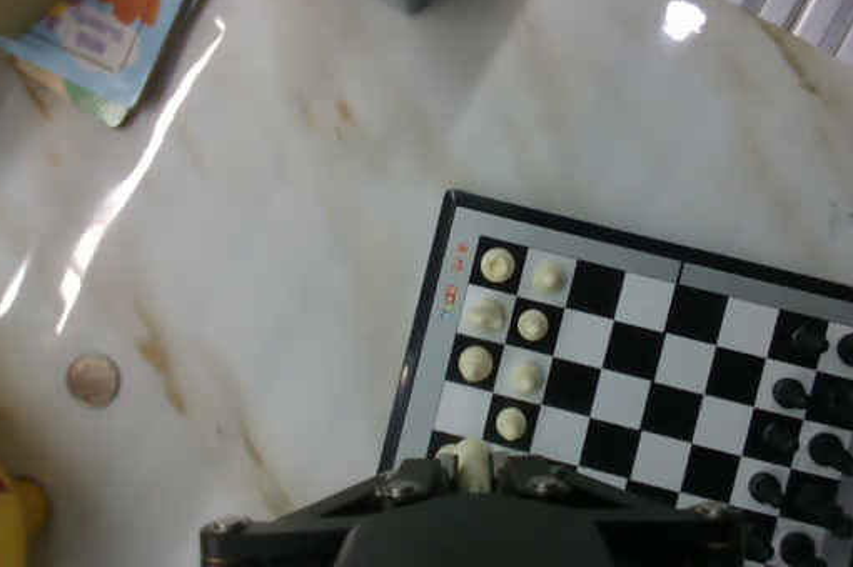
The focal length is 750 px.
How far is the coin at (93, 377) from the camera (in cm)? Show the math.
Real size ~ 2.5 cm
Edges: (93, 354), (93, 407)
Apparent size = 407 - 354 = 53 px
Distance = focal length * real size / apparent size = 750 * 2.5 / 53 = 35.4 cm
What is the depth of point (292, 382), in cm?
35.6
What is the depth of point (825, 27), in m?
0.348
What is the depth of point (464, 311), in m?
0.338
